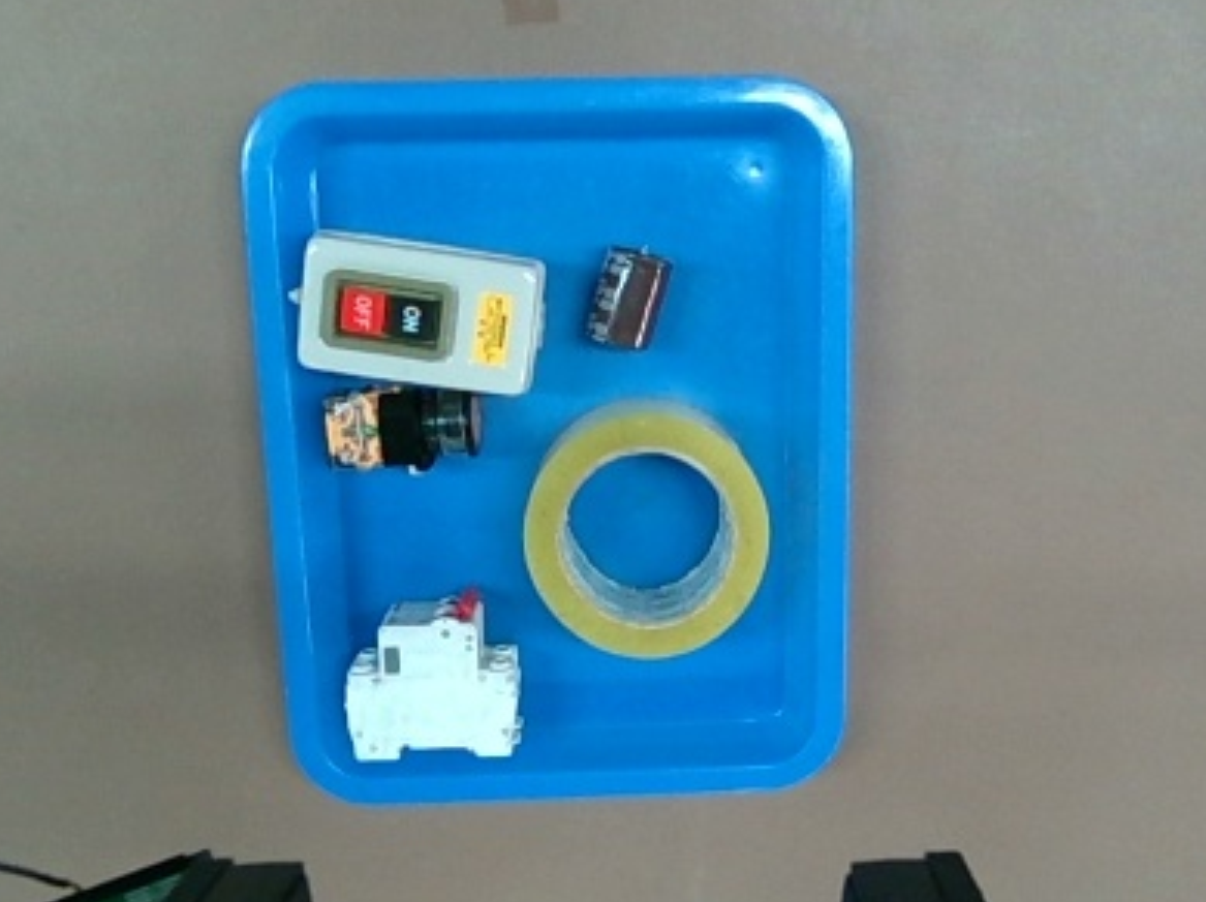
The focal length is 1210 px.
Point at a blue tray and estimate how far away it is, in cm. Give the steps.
Position in the image: (717, 175)
Edge pixels: (545, 83), (559, 796)
Size in pixels = sqrt((559 - 545)**2 + (796 - 83)**2) = 713 px
Physical size ~ 32.9 cm
Depth = focal length * physical size / size in pixels = 1210 * 32.9 / 713 = 55.8 cm
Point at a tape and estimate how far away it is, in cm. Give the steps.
Position in the image: (668, 618)
Edge pixels: (591, 643), (704, 419)
Size in pixels = sqrt((704 - 591)**2 + (643 - 419)**2) = 251 px
Physical size ~ 11.3 cm
Depth = focal length * physical size / size in pixels = 1210 * 11.3 / 251 = 54.5 cm
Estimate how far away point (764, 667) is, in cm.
60.3
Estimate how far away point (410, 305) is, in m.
0.500
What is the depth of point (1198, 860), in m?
0.636
